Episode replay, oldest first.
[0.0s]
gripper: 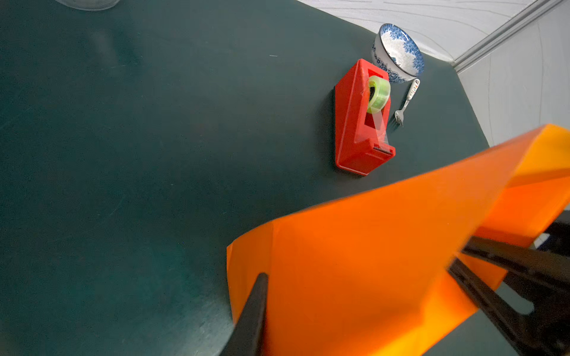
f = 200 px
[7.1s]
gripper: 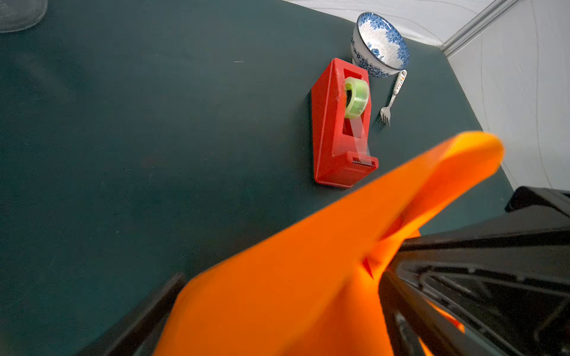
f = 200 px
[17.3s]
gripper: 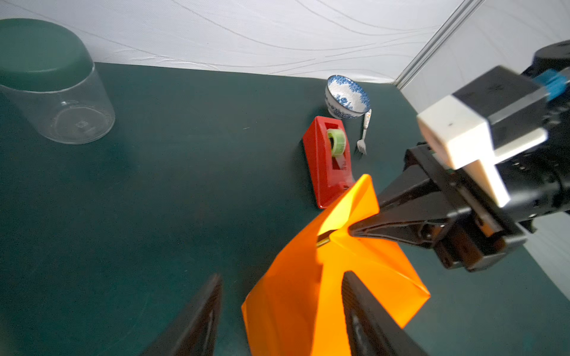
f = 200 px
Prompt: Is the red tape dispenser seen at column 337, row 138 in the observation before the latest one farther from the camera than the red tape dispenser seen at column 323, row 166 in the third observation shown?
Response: No.

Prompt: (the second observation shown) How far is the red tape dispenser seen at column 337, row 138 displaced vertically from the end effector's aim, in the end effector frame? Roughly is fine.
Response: 9 millimetres up.

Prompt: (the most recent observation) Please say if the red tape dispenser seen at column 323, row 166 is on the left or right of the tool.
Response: Right.

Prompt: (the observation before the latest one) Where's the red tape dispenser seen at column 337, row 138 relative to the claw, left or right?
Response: Right.

